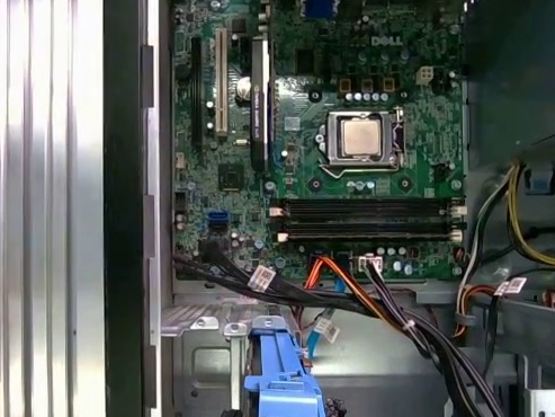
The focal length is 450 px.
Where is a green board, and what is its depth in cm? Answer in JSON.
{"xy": [370, 42], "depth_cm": 37.5}
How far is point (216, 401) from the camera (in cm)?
39.0
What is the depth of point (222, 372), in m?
0.391
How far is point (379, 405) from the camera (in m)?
0.393
